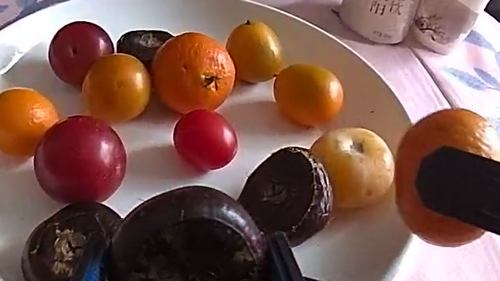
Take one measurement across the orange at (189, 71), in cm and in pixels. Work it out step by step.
Real span ≈ 4.4 cm
Endpoints: (152, 77), (234, 66)
Span in the image = √((234 − 152)² + (77 − 66)²) = 83 px
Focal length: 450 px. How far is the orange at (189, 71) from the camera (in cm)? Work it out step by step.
Distance = focal length × real span / span in the image = 450 × 4.4 / 83 = 23.9 cm
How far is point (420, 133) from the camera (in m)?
0.13
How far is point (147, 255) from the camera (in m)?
0.11
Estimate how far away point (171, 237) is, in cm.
10.7
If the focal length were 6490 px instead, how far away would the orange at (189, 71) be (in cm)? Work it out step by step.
Distance = focal length × real span / span in the image = 6490 × 4.4 / 83 = 344.0 cm
